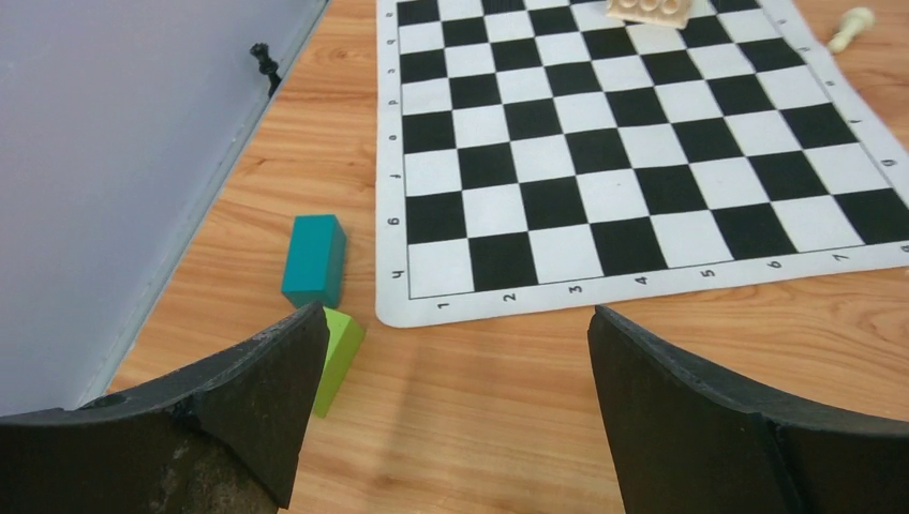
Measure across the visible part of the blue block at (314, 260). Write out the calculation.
Actual size ≈ 3.1 cm
Opposite edges: (286, 257), (343, 264)
Size in the image = √((343 − 286)² + (264 − 257)²) = 57 px
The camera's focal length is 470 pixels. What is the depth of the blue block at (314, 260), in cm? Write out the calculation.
Depth = focal length × actual size ÷ size in the image = 470 × 3.1 ÷ 57 = 25.6 cm
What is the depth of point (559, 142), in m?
0.315
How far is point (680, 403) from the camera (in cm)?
8.9
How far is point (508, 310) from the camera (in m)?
0.257
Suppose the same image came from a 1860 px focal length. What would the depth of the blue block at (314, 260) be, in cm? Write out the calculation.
Depth = focal length × actual size ÷ size in the image = 1860 × 3.1 ÷ 57 = 101.2 cm
